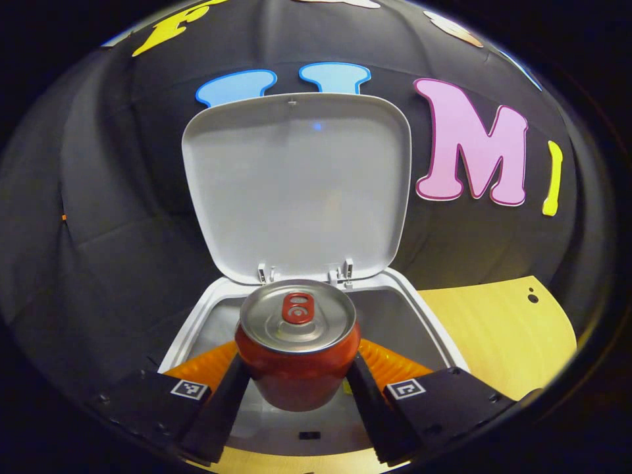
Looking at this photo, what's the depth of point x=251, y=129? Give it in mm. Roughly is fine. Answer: 140 millimeters
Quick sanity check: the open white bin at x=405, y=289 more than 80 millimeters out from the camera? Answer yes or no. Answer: Yes
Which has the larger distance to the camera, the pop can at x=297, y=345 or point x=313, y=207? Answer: Point x=313, y=207
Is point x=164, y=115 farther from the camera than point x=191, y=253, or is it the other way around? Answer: Point x=191, y=253
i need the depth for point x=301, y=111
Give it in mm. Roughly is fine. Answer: 135 millimeters
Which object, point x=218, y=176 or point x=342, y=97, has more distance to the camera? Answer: Point x=218, y=176
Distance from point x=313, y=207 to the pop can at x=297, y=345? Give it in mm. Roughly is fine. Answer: 137 millimeters
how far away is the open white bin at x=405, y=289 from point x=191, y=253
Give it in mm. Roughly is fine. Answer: 511 millimeters
